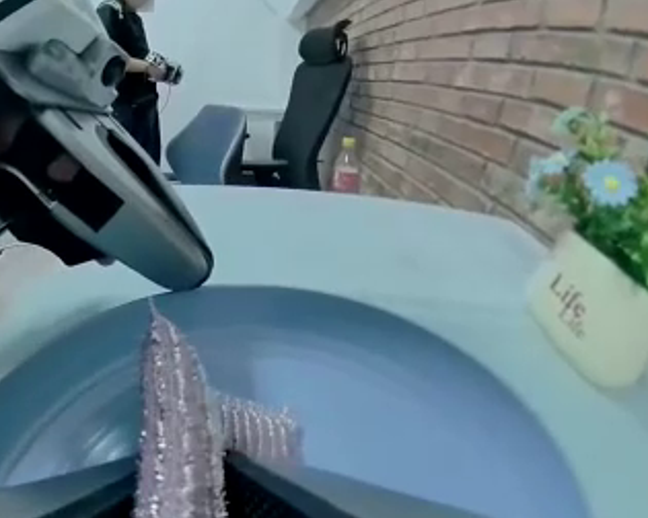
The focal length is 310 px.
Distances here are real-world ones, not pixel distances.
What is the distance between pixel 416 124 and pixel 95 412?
3.023 ft

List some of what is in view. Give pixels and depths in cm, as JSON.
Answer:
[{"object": "single scrubber", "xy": [173, 405], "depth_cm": 7.3}]

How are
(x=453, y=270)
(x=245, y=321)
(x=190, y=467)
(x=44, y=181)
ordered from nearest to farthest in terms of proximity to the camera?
(x=190, y=467) → (x=44, y=181) → (x=245, y=321) → (x=453, y=270)

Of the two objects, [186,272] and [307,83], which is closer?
[186,272]

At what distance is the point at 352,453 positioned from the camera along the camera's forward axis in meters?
0.12

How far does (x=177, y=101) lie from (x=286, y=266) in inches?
107.21

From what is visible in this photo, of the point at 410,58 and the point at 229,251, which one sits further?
the point at 410,58

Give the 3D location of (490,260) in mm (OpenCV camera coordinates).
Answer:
(184, -2, 358)

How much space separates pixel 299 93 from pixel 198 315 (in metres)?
1.45

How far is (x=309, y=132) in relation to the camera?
1.25m

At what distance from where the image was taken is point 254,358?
0.15 meters

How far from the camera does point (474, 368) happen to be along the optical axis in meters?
0.15

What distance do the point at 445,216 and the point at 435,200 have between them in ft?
1.07

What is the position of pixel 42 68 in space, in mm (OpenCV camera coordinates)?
(-99, -82, 81)

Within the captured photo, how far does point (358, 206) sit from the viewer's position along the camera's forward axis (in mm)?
418

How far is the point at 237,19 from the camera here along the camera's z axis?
2.23 metres

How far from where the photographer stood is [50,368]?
92 millimetres

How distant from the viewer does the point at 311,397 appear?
0.473 ft
